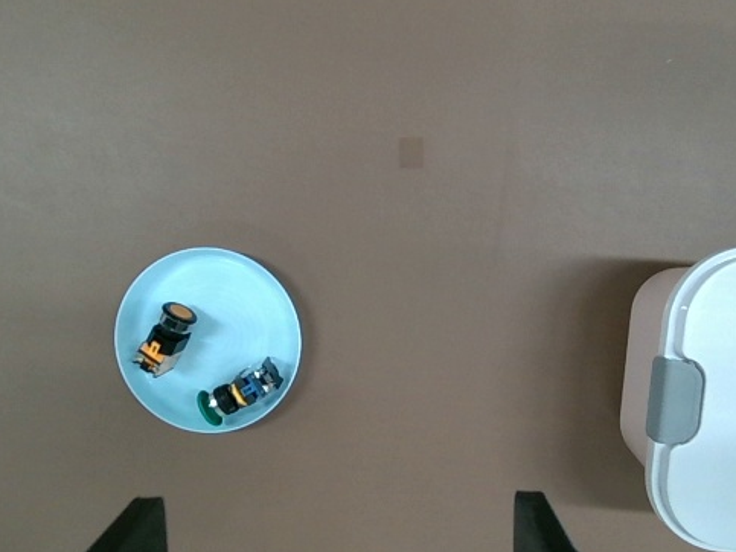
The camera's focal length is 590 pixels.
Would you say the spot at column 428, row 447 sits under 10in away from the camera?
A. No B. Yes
A
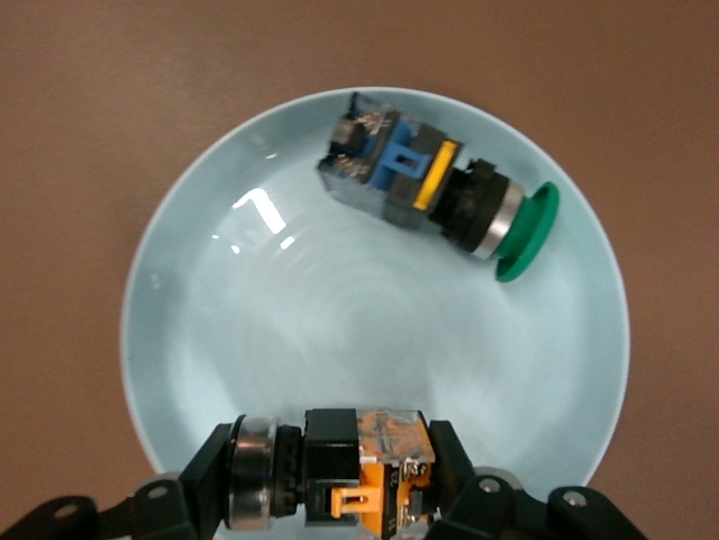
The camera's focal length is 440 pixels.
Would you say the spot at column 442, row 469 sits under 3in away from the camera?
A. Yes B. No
B
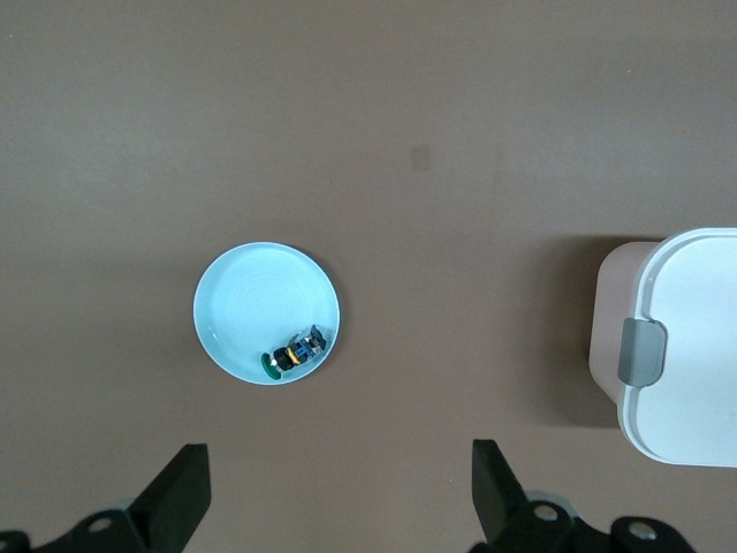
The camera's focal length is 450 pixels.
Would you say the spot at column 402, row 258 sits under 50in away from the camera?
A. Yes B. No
A
